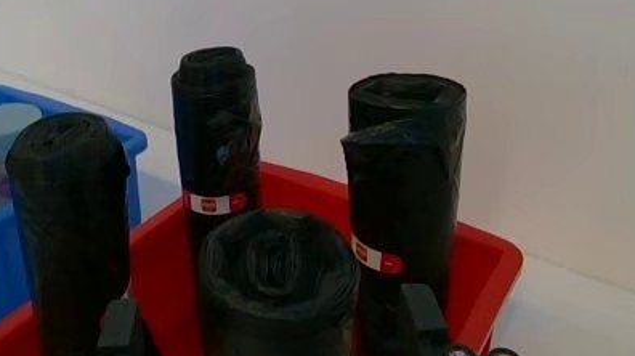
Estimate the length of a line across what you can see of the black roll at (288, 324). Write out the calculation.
Actual span ≈ 3.7 cm
Edge pixels: (204, 330), (351, 320)
Apparent span = sqrt((351 - 204)^2 + (330 - 320)^2) = 147 px
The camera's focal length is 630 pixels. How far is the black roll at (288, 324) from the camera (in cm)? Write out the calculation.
Depth = focal length * actual span / apparent span = 630 * 3.7 / 147 = 15.9 cm
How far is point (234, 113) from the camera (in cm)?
29.4
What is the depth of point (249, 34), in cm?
49.0
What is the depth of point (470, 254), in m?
0.321
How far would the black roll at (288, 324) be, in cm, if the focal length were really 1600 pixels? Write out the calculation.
Depth = focal length * actual span / apparent span = 1600 * 3.7 / 147 = 40.3 cm
